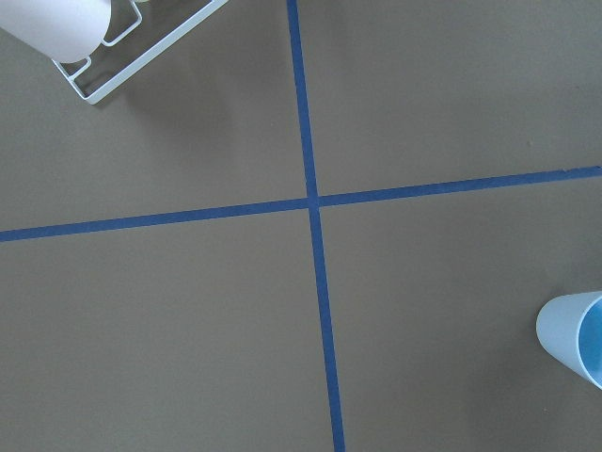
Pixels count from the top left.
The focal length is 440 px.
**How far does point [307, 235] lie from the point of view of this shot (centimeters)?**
40.8 centimeters

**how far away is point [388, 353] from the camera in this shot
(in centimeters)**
39.8 centimeters

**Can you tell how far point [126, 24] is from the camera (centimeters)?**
42.4 centimeters

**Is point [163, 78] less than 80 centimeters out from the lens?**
yes

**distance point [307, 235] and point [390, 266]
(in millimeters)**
82 millimeters

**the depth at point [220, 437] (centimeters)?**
39.9 centimeters

